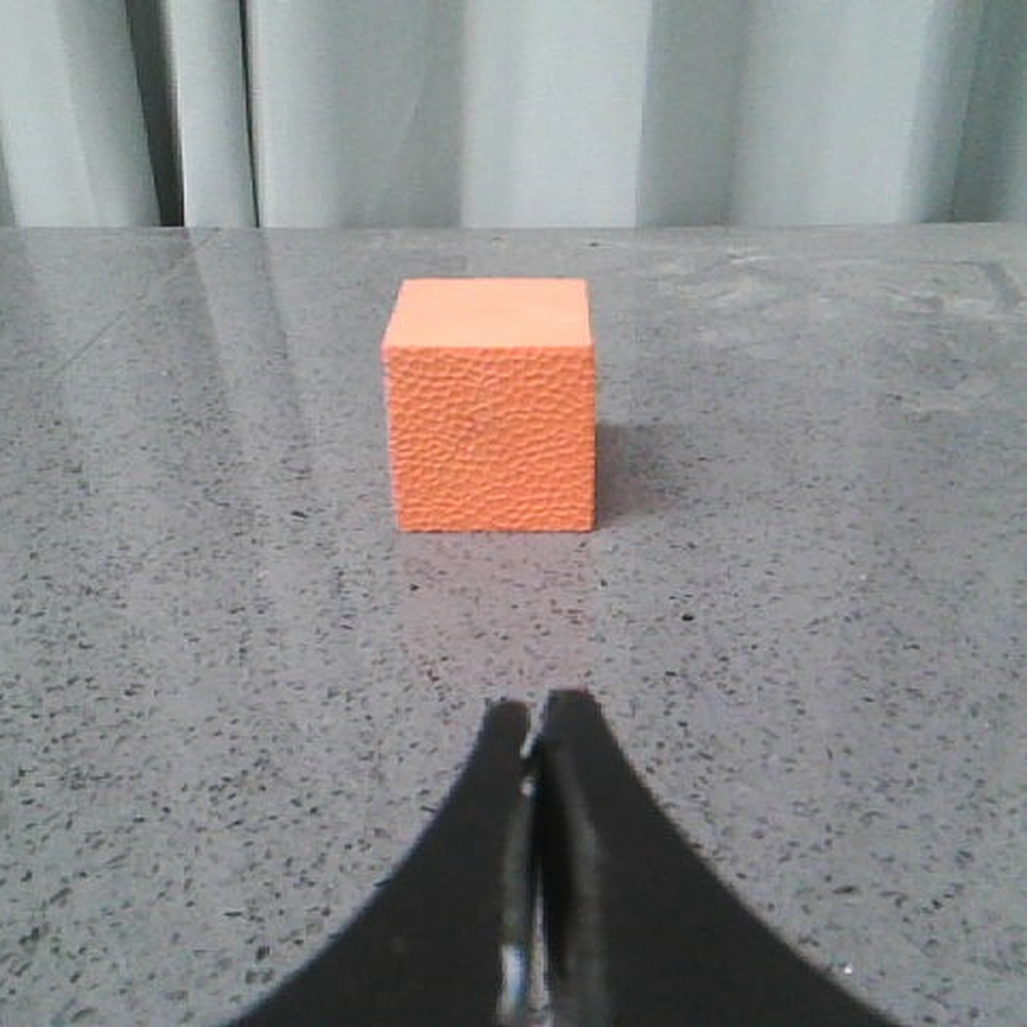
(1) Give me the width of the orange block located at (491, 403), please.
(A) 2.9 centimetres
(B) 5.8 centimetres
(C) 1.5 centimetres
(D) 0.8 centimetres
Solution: B
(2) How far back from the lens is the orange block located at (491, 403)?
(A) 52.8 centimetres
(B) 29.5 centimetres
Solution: B
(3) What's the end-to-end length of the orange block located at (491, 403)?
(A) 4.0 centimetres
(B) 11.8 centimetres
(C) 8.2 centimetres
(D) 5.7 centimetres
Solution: C
